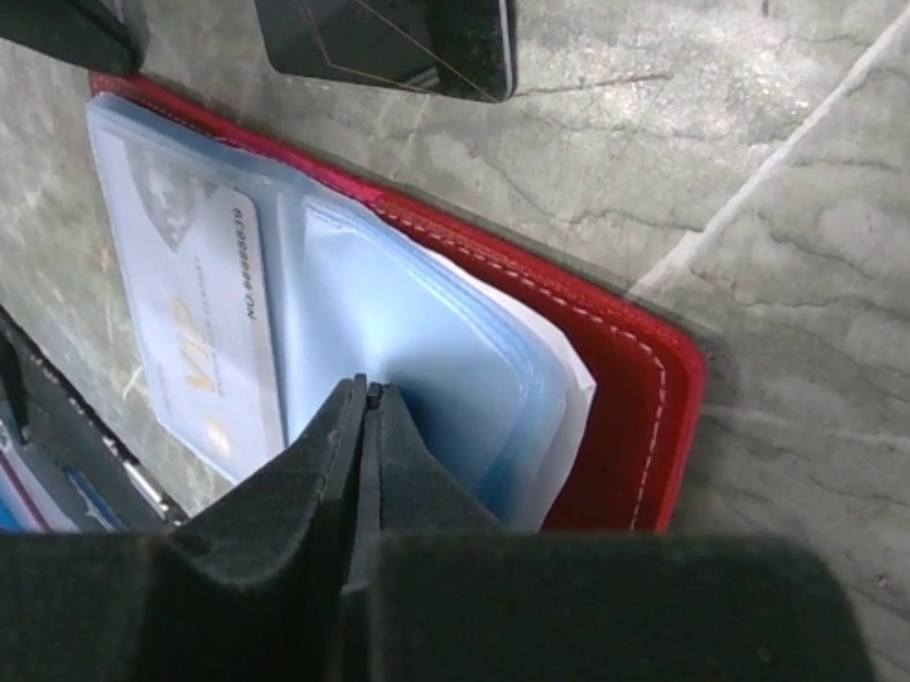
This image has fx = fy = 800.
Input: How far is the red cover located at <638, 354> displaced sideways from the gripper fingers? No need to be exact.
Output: It's 4 cm to the right.
